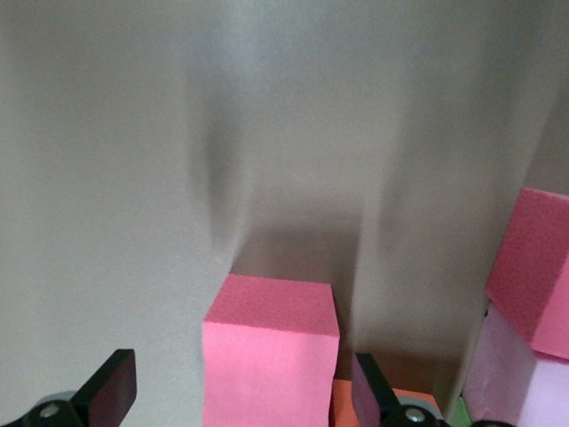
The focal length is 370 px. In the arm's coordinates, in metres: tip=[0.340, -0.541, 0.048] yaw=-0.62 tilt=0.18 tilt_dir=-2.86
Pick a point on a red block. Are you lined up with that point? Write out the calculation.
Red block: pixel (269, 367)
Going straight down, the gripper lands at: (244, 371)
Gap right in the picture ≈ 0.012 m
Gap up in the picture ≈ 0.006 m
Picture right, in the arm's axes = (cos(yaw), sin(yaw)) = (cos(-0.62), sin(-0.62)) = (0.814, -0.581)
Picture up, in the arm's axes = (-sin(yaw), cos(yaw)) = (0.581, 0.814)
Move = gap right × picture right + gap up × picture up = 0.012 × (0.814, -0.581) + 0.006 × (0.581, 0.814) = (0.013, -0.002) m
Target = tip + move = (0.340, -0.541) + (0.013, -0.002) = (0.353, -0.543) m
Distance to move = √(0.013² + (-0.002)²) = 0.013 m
Lined up (within 0.02 m)? 0.013 < 0.02, so yes
